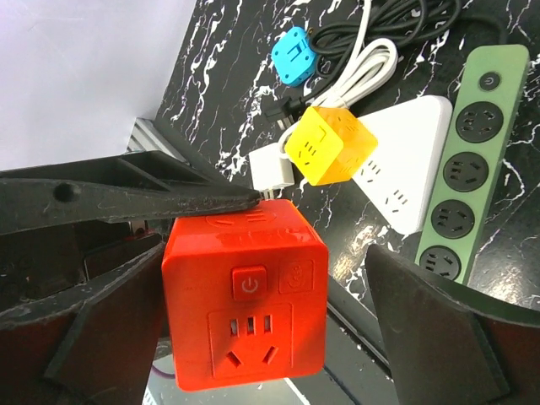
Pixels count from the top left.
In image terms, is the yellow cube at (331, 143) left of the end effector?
No

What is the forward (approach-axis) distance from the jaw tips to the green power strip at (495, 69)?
Approx. 7.5 inches

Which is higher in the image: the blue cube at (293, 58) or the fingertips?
The blue cube at (293, 58)

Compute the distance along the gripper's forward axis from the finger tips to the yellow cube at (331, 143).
Approx. 6.5 inches

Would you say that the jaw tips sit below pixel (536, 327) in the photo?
No

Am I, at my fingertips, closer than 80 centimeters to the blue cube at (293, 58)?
Yes

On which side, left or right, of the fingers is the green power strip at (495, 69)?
Right

